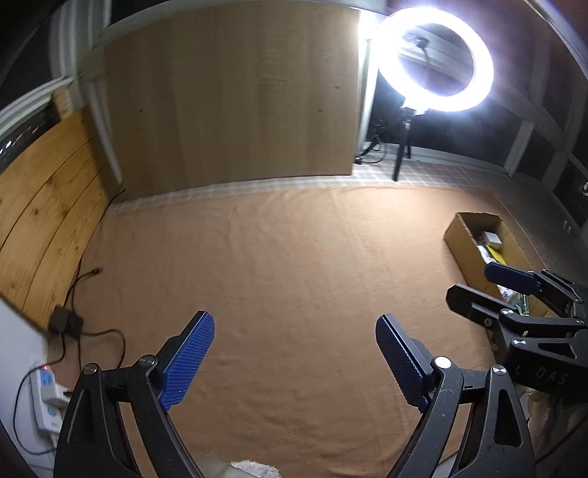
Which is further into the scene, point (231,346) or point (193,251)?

point (193,251)

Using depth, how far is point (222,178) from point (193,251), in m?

Close to 0.201 metres.

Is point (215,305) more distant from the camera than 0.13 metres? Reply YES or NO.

YES

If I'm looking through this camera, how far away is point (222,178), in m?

I'd estimate 0.470 metres.

